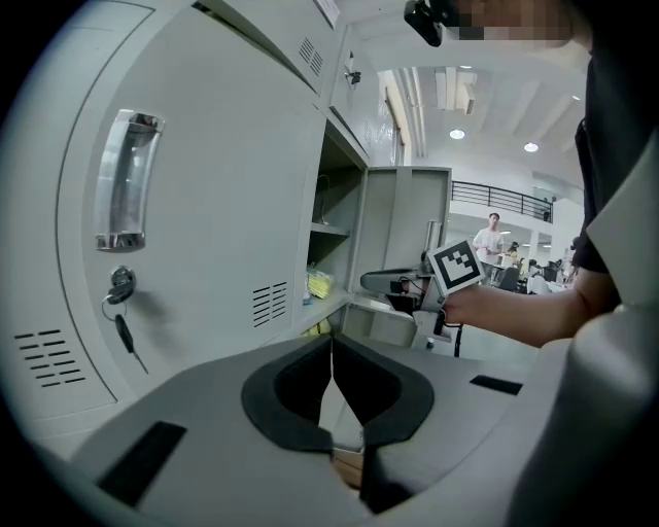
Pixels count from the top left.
Tell me the distance from the viewpoint to the surface at column 474, row 234. No need to be exact.
4522 millimeters
Tell me the distance from the viewpoint to the surface at column 443, row 283. No need to be exact.
183 millimeters
Tell me the distance from the viewpoint to the surface at column 404, row 339. No need to be exact.
471 millimeters
Tell me the distance from the viewpoint to the surface at column 202, row 309. No need to be exact.
136 millimeters
Tell me the distance from the viewpoint to the surface at column 453, row 212. No need to be exact.
5123 millimeters
Tell me the distance from the viewpoint to the surface at column 228, row 148. No need to be exact.
124 millimeters
Is the surface at column 235, row 155 more than 69 millimeters from where the picture was taken? Yes or no?
Yes
